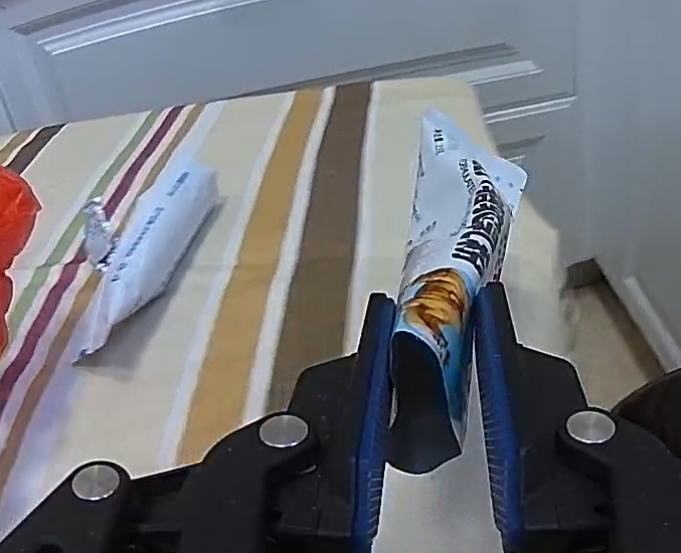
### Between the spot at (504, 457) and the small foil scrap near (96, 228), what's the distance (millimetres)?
Somewhere around 288 mm.

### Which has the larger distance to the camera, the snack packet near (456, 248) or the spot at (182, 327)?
I think the spot at (182, 327).

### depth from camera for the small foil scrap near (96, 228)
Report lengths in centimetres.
The camera is 31.8 cm from the small foil scrap near (96, 228).

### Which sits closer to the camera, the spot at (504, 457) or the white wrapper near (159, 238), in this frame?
Going with the spot at (504, 457).

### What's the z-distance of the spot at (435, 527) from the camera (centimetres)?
Maybe 18.0 cm.

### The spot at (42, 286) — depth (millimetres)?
Depth: 321 mm.

